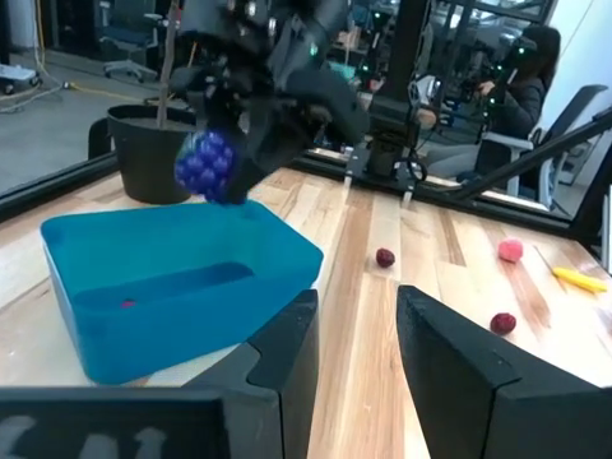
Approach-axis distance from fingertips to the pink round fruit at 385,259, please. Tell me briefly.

35.5 centimetres.

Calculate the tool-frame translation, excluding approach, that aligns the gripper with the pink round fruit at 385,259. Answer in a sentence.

Shift 6.9 centimetres right and 14.1 centimetres down.

